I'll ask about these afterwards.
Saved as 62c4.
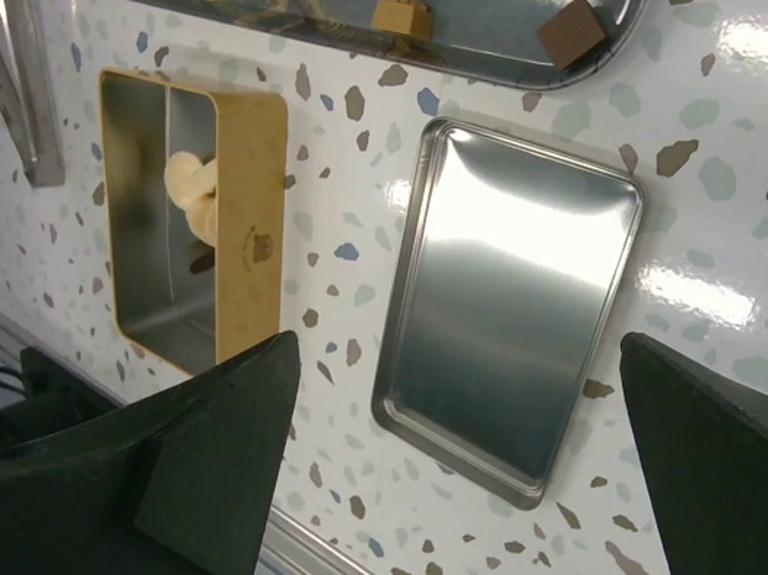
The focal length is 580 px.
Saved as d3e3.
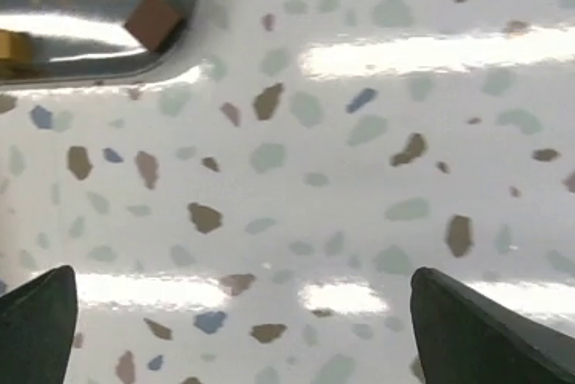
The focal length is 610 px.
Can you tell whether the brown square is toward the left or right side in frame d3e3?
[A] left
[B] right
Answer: [A] left
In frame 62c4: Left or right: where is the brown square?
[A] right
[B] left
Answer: [A] right
